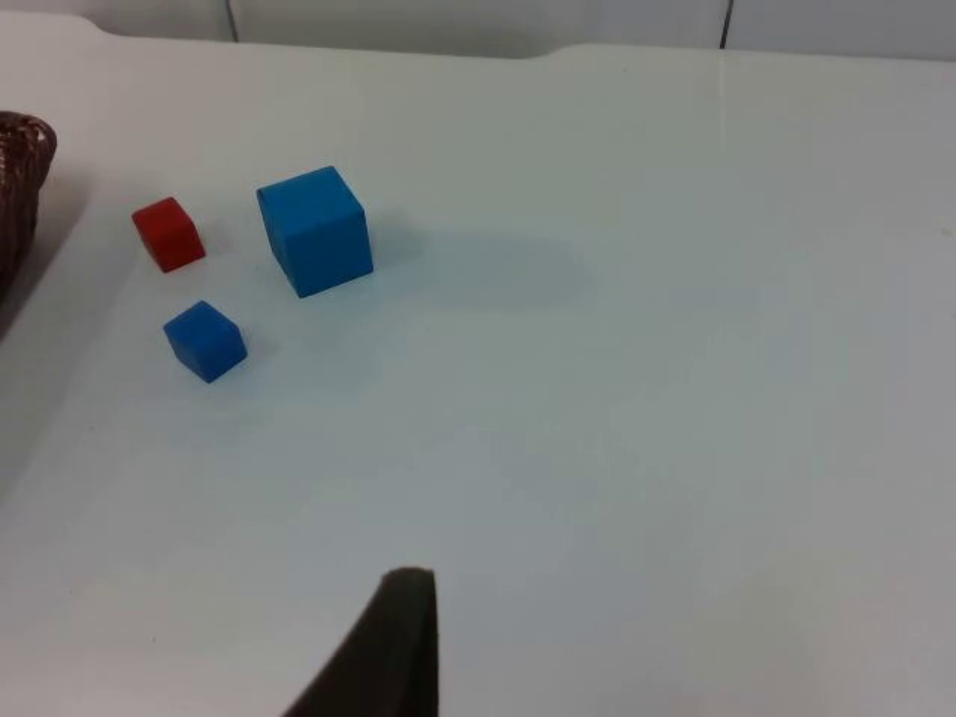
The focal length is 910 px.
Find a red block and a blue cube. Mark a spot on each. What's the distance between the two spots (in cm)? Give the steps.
Red block: at (168, 230), depth ≈ 55.1 cm
Blue cube: at (314, 217), depth ≈ 51.8 cm
Gap in the image plane ≈ 9.3 cm
Depth gap = 55.1 - 51.8 = 3.3 cm
Total distance = √(gap in the image plane² + depth gap²) = √(9.3² + 3.3²) = 9.9 cm
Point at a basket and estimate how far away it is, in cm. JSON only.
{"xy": [27, 141], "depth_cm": 54.3}
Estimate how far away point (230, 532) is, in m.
0.444
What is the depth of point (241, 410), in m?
0.494
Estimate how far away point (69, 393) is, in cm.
50.4
